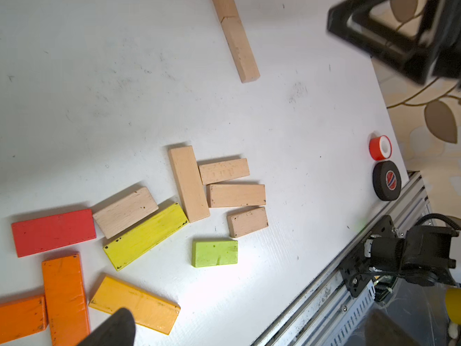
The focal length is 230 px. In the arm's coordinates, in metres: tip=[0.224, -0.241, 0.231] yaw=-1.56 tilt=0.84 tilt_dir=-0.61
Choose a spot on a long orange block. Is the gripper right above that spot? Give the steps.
Long orange block: pixel (6, 323)
Spot straight below the gripper: (151, 265)
Error right in the image ≈ -0.115 m
Error up in the image ≈ -0.037 m
Image right, in the arm's axes = (cos(yaw), sin(yaw)) = (cos(-1.56), sin(-1.56)) = (0.011, -1.000)
Image up, in the arm's axes = (-sin(yaw), cos(yaw)) = (1.000, 0.011)
Move = error right × image right + error up × image up = -0.115 × (0.011, -1.000) + (-0.037) × (1.000, 0.011) = (-0.038, 0.115) m
Goal = tip + move = (0.224, -0.241) + (-0.038, 0.115) = (0.186, -0.126) m
Length of the move = √((-0.038)² + 0.115²) = 0.121 m
Lined up (within 0.02 m)? 0.121 ≥ 0.02, so no
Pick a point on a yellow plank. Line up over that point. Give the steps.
Yellow plank: pixel (124, 249)
Spot straight below the gripper: (151, 265)
Error right in the image ≈ -0.031 m
Error up in the image ≈ 0.018 m
Image right, in the arm's axes = (cos(yaw), sin(yaw)) = (cos(-1.56), sin(-1.56)) = (0.011, -1.000)
Image up, in the arm's axes = (-sin(yaw), cos(yaw)) = (1.000, 0.011)
Move = error right × image right + error up × image up = -0.031 × (0.011, -1.000) + 0.018 × (1.000, 0.011) = (0.018, 0.031) m
Goal = tip + move = (0.224, -0.241) + (0.018, 0.031) = (0.242, -0.210) m
Length of the move = √(0.018² + 0.031²) = 0.036 m
Lined up to begin with (within 0.02 m)? 0.036 ≥ 0.02, so no
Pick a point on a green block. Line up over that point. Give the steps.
Green block: pixel (213, 252)
Spot straight below the gripper: (151, 265)
Error right in the image ≈ 0.070 m
Error up in the image ≈ 0.011 m
Image right, in the arm's axes = (cos(yaw), sin(yaw)) = (cos(-1.56), sin(-1.56)) = (0.011, -1.000)
Image up, in the arm's axes = (-sin(yaw), cos(yaw)) = (1.000, 0.011)
Move = error right × image right + error up × image up = 0.070 × (0.011, -1.000) + 0.011 × (1.000, 0.011) = (0.012, -0.070) m
Goal = tip + move = (0.224, -0.241) + (0.012, -0.070) = (0.236, -0.311) m
Length of the move = √(0.012² + (-0.070)²) = 0.071 m
Lined up to begin with (within 0.02 m)? 0.071 ≥ 0.02, so no
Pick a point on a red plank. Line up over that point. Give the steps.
Red plank: pixel (39, 235)
Spot straight below the gripper: (151, 265)
Error right in the image ≈ -0.102 m
Error up in the image ≈ 0.032 m
Image right, in the arm's axes = (cos(yaw), sin(yaw)) = (cos(-1.56), sin(-1.56)) = (0.011, -1.000)
Image up, in the arm's axes = (-sin(yaw), cos(yaw)) = (1.000, 0.011)
Move = error right × image right + error up × image up = -0.102 × (0.011, -1.000) + 0.032 × (1.000, 0.011) = (0.031, 0.102) m
Goal = tip + move = (0.224, -0.241) + (0.031, 0.102) = (0.255, -0.139) m
Length of the move = √(0.031² + 0.102²) = 0.107 m
Lined up to begin with (within 0.02 m)? 0.107 ≥ 0.02, so no
